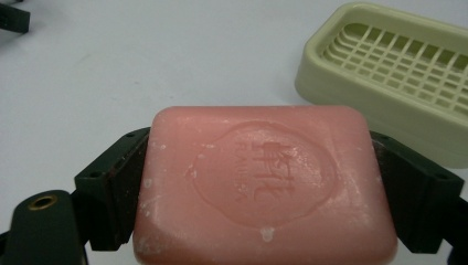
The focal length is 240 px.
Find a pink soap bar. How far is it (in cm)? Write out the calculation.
Pixel: (262, 193)
Edge pixels: (141, 185), (382, 185)
Size in the image = 382 - 141 = 241 px
Real size ≈ 7.1 cm
Distance from the camera = focal length * real size / size in the image = 240 * 7.1 / 241 = 7.1 cm
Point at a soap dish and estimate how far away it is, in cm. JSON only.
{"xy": [384, 63], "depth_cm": 17.4}
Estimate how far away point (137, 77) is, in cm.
20.5
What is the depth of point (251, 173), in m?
0.070
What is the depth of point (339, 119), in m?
0.079
